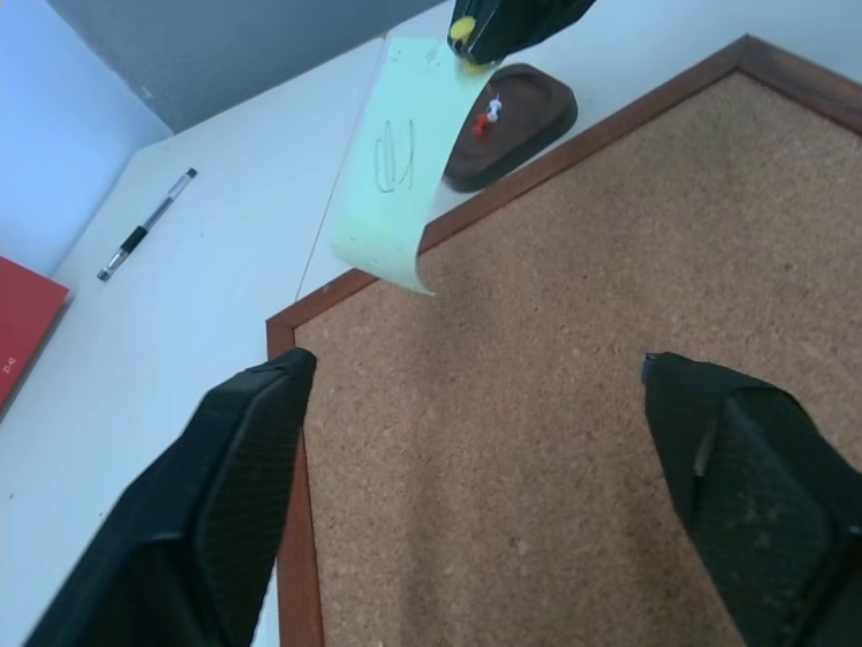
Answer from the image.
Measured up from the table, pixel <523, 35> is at 4.7 inches.
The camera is 7.1 inches above the table.
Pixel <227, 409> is 5.3 inches above the table.
